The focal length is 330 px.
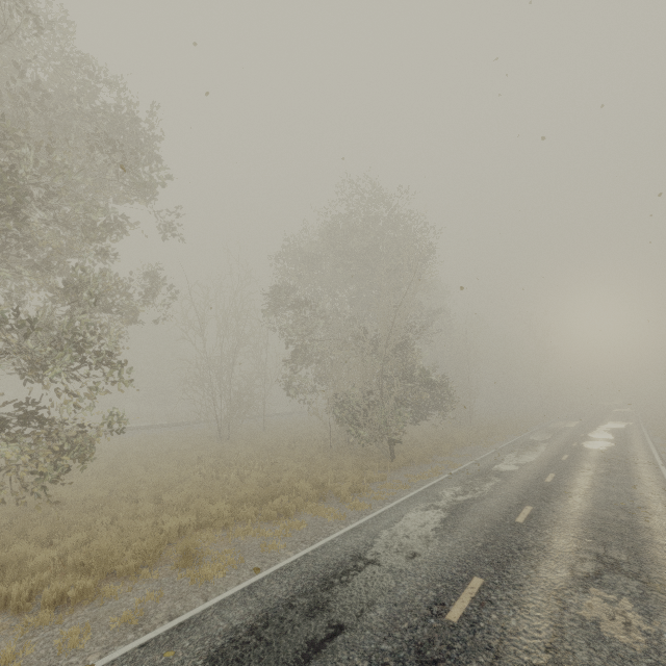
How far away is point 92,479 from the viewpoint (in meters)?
14.8

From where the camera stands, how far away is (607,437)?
23453 millimetres

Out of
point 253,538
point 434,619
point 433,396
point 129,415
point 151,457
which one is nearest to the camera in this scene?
point 434,619

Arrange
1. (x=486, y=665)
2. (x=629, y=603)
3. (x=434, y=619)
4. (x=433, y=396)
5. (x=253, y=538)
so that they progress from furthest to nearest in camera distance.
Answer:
1. (x=433, y=396)
2. (x=253, y=538)
3. (x=629, y=603)
4. (x=434, y=619)
5. (x=486, y=665)

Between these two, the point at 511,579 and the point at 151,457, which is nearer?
the point at 511,579

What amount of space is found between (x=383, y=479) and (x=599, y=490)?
25.3 feet

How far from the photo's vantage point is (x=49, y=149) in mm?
7211

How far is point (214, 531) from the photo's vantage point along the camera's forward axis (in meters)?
9.48

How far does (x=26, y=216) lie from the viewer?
7164 millimetres

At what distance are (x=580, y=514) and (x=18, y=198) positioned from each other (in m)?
15.5

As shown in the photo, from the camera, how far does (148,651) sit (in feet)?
15.9

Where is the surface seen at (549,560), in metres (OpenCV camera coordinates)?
(4.60, 4.82, 7.06)

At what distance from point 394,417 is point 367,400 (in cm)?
167

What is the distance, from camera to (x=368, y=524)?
30.4 ft

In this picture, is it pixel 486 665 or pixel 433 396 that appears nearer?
pixel 486 665

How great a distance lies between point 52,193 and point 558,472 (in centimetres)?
1953

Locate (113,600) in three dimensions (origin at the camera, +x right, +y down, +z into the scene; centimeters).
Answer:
(-418, 511, 636)

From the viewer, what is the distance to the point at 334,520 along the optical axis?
1006 cm

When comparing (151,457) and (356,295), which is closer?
(151,457)

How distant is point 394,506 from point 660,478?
11601mm
